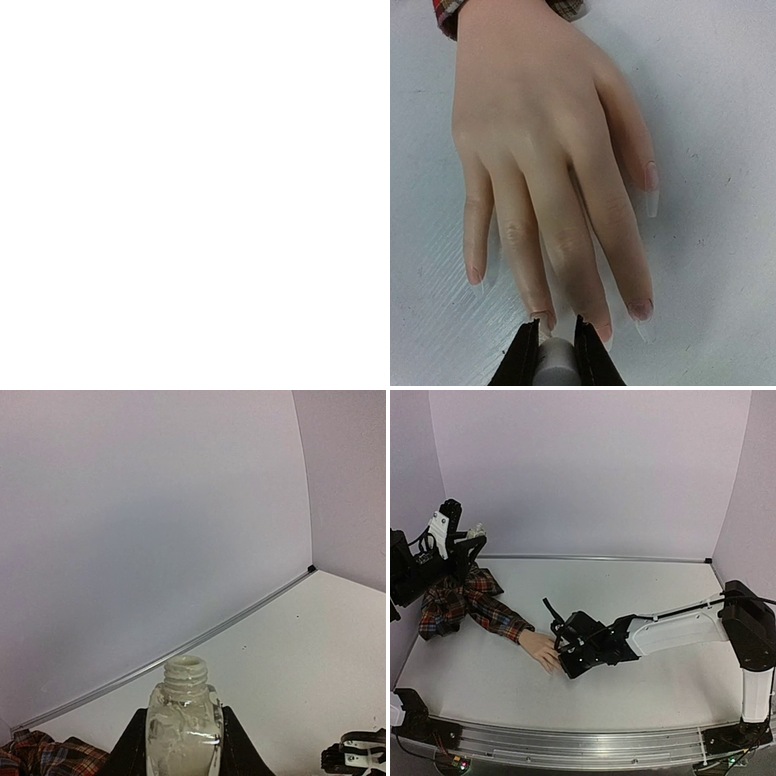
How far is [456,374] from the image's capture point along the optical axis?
0.400ft

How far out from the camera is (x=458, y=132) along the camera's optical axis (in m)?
0.11

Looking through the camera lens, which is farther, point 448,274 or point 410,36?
point 410,36

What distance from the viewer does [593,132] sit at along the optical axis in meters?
0.11

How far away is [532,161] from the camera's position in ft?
0.34

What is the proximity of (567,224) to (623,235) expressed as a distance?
22 millimetres

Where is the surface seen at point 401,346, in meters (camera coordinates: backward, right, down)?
(-0.124, -0.108, 0.094)

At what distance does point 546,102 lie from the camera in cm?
10.4

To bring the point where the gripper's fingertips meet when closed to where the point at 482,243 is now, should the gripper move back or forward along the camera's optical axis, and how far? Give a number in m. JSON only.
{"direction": "forward", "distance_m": 0.022}

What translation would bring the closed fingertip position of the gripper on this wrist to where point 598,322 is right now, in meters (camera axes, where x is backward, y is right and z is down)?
(-0.011, 0.013, 0.001)

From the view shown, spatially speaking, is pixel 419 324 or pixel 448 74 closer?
pixel 419 324

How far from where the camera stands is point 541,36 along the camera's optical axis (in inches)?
4.46

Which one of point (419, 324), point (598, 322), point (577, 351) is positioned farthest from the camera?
point (419, 324)

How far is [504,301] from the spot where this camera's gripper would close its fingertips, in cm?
4.8

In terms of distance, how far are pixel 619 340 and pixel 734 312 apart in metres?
0.06

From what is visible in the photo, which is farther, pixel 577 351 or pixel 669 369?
pixel 669 369

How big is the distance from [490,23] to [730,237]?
0.532ft

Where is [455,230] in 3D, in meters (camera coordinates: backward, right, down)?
(-0.135, -0.067, 0.020)

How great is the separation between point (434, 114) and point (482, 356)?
0.14 m

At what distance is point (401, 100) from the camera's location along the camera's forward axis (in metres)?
0.15

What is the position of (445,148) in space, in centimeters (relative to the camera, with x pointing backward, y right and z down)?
(-14.2, -7.8, -2.5)

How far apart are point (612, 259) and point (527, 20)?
115mm

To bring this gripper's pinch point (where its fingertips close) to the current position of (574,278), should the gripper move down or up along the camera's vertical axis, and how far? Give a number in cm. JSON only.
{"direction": "up", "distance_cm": 1.9}

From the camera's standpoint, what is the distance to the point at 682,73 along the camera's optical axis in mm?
146

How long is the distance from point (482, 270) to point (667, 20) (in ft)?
0.60

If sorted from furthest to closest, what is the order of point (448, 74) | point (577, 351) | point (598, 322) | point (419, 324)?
1. point (448, 74)
2. point (419, 324)
3. point (598, 322)
4. point (577, 351)

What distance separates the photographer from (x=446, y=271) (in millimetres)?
131
